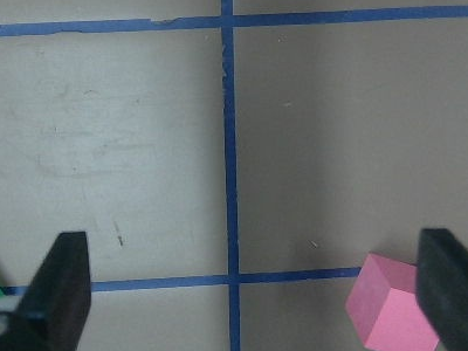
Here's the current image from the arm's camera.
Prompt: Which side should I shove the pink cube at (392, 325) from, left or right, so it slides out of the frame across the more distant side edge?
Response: right

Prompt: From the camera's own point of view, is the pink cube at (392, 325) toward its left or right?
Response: right

